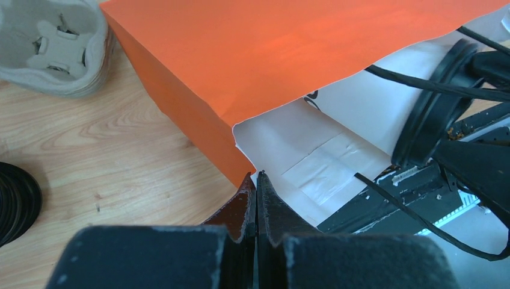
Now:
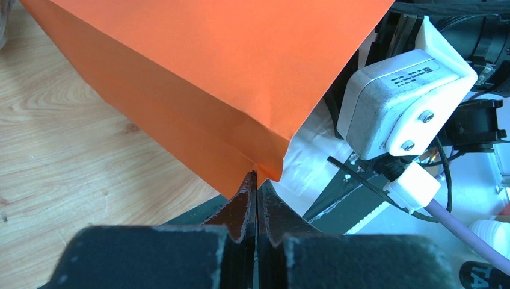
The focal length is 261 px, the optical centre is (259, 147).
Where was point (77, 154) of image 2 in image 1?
[149, 163]
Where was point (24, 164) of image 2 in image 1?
[113, 168]
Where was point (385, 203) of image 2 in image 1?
[429, 228]
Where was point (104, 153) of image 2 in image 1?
[169, 163]
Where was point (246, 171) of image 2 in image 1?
moved
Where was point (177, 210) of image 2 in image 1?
hidden
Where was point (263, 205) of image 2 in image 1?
on the gripper
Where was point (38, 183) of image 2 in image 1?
[121, 184]
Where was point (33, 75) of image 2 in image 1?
[123, 99]
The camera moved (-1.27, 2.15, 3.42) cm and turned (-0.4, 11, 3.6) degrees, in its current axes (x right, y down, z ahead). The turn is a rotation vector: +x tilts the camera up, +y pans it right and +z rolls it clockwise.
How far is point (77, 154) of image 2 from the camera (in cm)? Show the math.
Match in image 1: (149, 163)
Lens distortion: small
With the camera's turn undone = (149, 163) rotated by (0.4, -11, -3.6) degrees = (85, 172)
Shift in y = 172 − 154 = 18 px
Pixels from centre = 172 − 147 = 25 px
Depth = (focal length × move down − pixels from centre × move ahead) / shift = (261 × 2.15 − 25 × 3.42) / 18 = (561.15 − 85.5) / 18 = 475.65 / 18 = 26.4 cm
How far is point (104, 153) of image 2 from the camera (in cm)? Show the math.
Match in image 1: (169, 163)
Lens distortion: small
With the camera's turn undone = (169, 163) rotated by (0.4, -11, -3.6) degrees = (110, 170)
Shift in y = 170 − 153 = 17 px
Pixels from centre = 170 − 147 = 23 px
Depth = (focal length × move down − pixels from centre × move ahead) / shift = (261 × 2.15 − 23 × 3.42) / 17 = (561.15 − 78.66) / 17 = 482.49 / 17 = 28.4 cm
